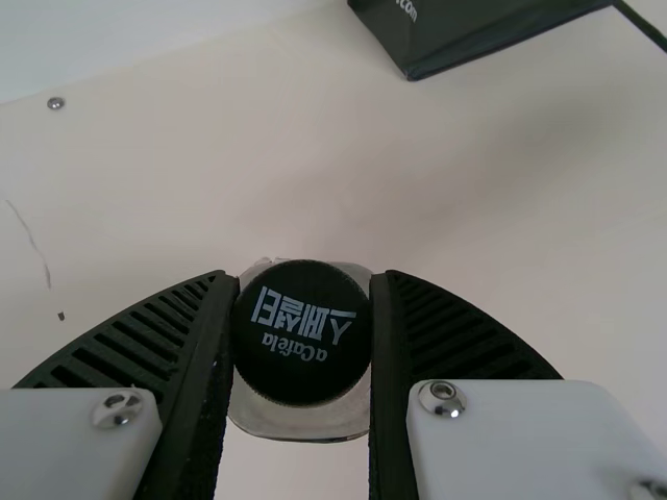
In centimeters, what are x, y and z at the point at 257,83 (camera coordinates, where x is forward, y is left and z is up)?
(39.8, 7.4, 15.7)

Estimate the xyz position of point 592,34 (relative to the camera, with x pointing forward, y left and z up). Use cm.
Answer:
(45.0, -28.9, 23.4)

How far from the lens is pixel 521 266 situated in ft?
1.096

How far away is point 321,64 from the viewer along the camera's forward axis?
1.353 ft

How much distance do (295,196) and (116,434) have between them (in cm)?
29.7

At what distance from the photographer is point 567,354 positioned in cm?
30.7

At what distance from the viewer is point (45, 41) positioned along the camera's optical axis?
0.347m

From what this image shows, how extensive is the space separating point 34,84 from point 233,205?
226mm

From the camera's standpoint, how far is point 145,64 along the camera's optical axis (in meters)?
0.401

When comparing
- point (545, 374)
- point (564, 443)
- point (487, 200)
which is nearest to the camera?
point (564, 443)

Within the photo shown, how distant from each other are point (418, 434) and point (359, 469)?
0.239 m

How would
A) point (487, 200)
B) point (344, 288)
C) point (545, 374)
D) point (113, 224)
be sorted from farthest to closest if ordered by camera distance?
point (487, 200)
point (113, 224)
point (344, 288)
point (545, 374)

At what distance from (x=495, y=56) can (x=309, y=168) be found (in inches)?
9.63

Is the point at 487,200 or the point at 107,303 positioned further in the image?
the point at 487,200

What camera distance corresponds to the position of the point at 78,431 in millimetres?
61

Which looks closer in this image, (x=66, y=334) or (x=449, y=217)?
(x=66, y=334)

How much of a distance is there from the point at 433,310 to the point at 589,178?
353 mm

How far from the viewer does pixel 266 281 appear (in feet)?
0.357

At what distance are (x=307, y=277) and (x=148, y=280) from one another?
24.6 cm

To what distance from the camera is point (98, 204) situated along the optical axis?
33.7 cm

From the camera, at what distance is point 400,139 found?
38.0 centimetres

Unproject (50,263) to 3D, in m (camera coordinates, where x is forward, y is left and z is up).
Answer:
(0.315, 0.222, -0.015)
